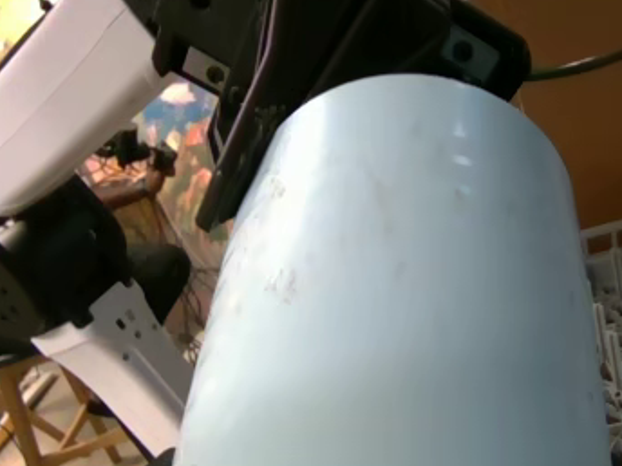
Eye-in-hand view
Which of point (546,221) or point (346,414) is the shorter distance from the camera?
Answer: point (346,414)
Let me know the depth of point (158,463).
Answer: 3.6 in
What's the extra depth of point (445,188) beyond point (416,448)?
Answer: 0.8 in
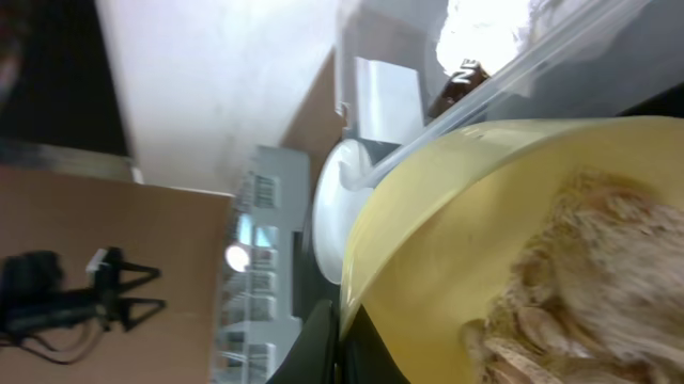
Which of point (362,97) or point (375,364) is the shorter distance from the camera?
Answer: point (375,364)
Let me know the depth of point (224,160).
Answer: 40.5 in
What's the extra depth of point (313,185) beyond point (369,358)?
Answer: 23.1 in
